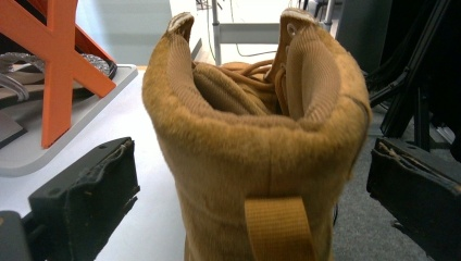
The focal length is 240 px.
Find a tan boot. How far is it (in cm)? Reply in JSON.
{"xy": [260, 162], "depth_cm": 6.0}
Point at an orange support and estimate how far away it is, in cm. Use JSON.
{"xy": [48, 40], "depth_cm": 24.4}
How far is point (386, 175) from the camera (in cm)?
7.7
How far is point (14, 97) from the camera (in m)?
0.264
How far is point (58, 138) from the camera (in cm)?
26.7
